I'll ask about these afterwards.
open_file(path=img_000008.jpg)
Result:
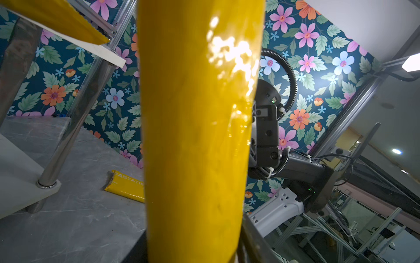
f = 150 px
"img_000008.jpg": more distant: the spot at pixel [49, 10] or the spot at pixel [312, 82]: The spot at pixel [312, 82].
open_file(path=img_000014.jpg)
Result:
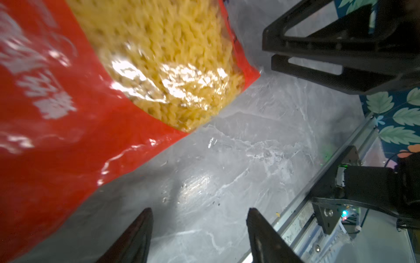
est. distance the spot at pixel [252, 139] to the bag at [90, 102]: 17.0 cm.
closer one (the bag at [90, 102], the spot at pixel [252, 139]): The bag at [90, 102].
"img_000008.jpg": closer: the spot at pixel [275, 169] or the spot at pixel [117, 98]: The spot at pixel [275, 169].
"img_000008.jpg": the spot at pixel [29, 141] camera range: 42.9 cm.
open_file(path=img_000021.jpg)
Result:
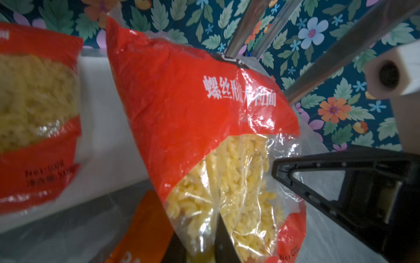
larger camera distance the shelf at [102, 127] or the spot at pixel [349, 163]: The shelf at [102, 127].
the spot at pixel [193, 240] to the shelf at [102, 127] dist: 18.2 cm.
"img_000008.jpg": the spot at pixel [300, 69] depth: 62.4 cm.
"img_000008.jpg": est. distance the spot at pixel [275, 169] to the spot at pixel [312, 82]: 53.6 cm.
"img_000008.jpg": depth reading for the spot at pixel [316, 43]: 60.8 cm.
